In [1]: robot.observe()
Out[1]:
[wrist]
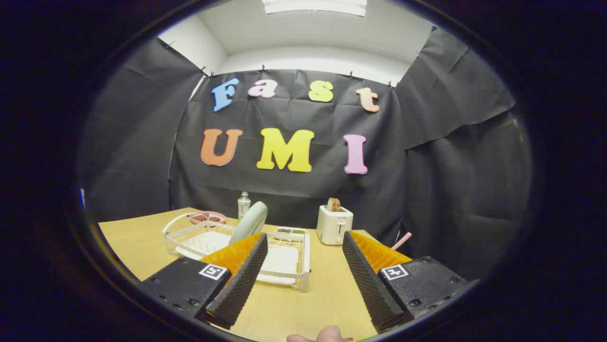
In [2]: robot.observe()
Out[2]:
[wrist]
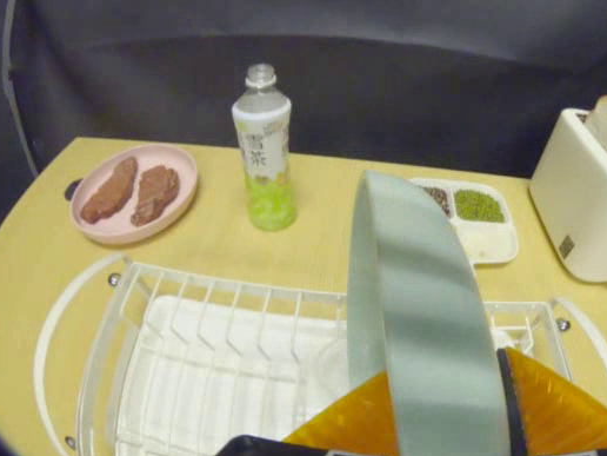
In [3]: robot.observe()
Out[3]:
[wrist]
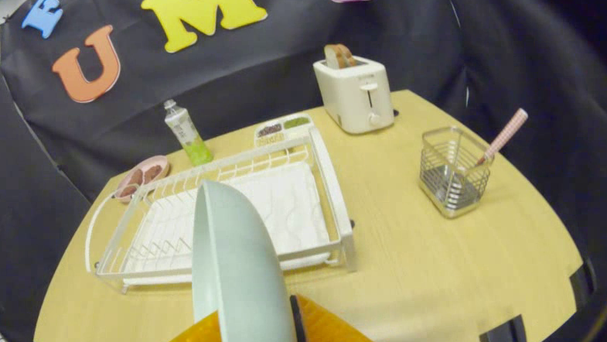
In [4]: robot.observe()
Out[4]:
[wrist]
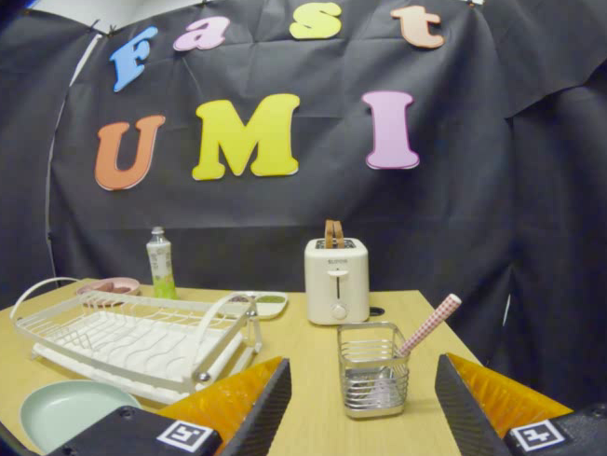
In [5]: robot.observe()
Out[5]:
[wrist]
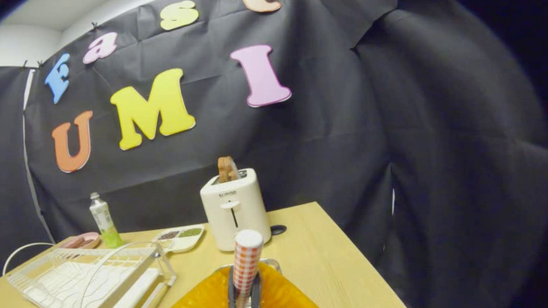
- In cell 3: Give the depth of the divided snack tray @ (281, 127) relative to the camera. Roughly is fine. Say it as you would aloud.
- twenty-seven inches
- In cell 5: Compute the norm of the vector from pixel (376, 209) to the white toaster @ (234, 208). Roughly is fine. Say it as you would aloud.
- twenty-six inches
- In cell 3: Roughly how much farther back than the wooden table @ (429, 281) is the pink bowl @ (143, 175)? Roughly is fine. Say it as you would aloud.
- seventeen inches
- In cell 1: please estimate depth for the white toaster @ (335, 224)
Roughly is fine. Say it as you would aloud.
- twenty-three inches
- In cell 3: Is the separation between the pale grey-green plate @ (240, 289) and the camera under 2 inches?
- nope
